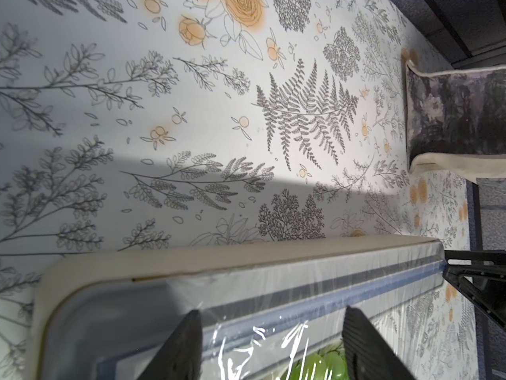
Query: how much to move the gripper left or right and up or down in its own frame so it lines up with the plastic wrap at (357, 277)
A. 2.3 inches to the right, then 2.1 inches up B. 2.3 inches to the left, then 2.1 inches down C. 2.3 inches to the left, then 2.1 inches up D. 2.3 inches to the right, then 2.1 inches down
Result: D
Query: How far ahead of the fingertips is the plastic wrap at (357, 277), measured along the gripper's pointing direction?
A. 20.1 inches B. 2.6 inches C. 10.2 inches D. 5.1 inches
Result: B
